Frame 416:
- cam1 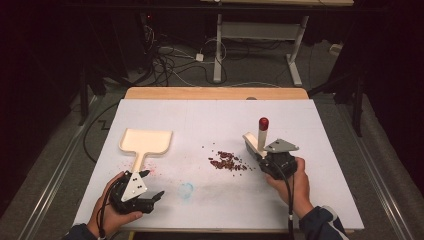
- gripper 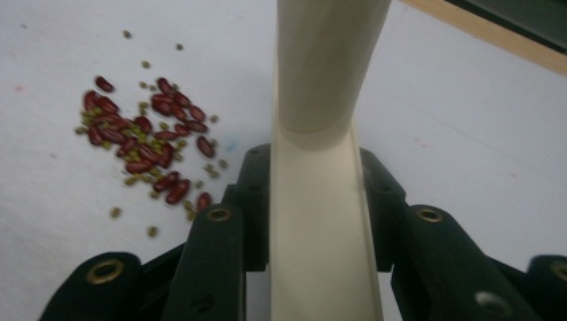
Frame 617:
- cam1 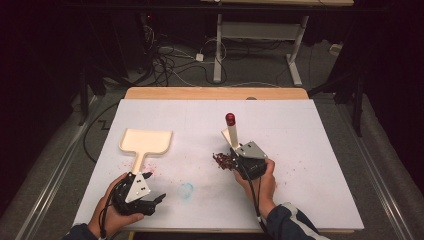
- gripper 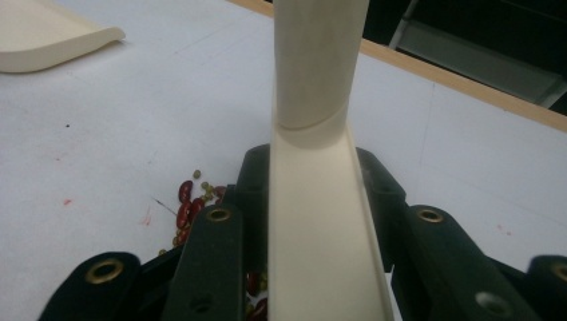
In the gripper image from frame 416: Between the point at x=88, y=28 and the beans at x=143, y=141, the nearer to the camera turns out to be the beans at x=143, y=141.
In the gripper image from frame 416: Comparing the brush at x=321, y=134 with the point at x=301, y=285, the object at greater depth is the brush at x=321, y=134.
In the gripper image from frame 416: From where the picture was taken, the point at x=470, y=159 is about 21.8 centimetres away.
